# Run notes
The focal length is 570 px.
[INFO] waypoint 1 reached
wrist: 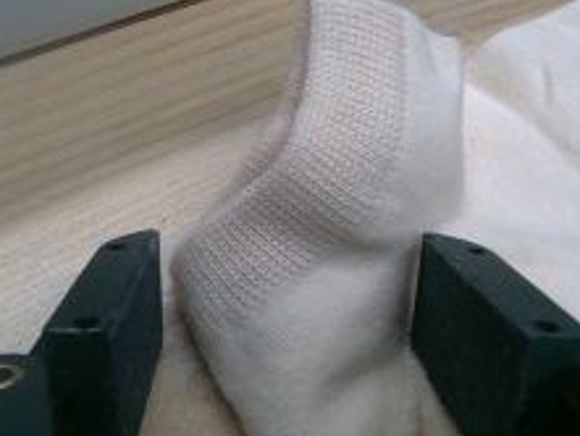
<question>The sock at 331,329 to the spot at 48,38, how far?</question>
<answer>97 millimetres</answer>
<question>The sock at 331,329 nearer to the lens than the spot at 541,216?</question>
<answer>yes</answer>
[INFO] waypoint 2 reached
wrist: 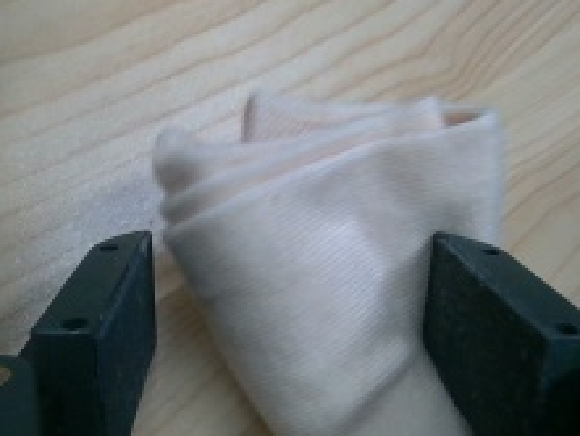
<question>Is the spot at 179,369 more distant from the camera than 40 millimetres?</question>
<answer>yes</answer>
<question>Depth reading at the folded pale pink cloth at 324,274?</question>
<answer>88 millimetres</answer>
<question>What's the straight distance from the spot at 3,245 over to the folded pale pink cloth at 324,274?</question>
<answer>64 millimetres</answer>
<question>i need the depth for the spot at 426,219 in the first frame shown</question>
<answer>100 millimetres</answer>
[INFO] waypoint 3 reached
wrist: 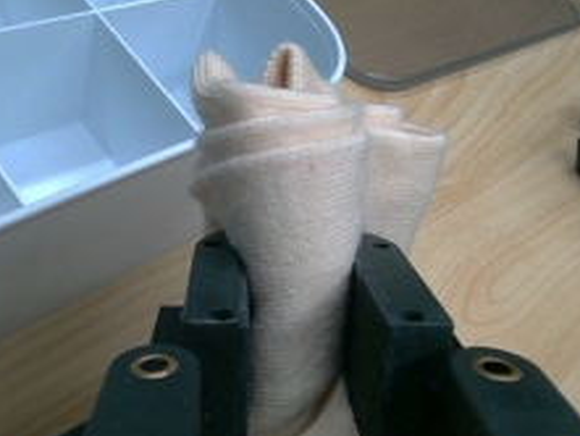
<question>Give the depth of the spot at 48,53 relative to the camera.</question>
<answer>196 millimetres</answer>
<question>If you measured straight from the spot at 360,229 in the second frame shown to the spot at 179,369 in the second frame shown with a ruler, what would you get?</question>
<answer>44 millimetres</answer>
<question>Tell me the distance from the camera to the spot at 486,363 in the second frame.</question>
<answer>80 millimetres</answer>
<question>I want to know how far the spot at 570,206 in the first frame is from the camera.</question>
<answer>139 millimetres</answer>
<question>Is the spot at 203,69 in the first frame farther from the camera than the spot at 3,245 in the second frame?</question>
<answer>yes</answer>
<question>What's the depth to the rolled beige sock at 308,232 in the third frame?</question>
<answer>86 millimetres</answer>
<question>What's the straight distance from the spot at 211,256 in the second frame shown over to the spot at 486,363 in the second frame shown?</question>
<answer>41 millimetres</answer>
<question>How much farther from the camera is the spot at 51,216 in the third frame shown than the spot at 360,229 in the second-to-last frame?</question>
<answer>35 millimetres</answer>
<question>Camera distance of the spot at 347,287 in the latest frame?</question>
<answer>92 millimetres</answer>
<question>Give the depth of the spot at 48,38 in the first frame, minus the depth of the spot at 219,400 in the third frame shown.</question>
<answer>61 millimetres</answer>
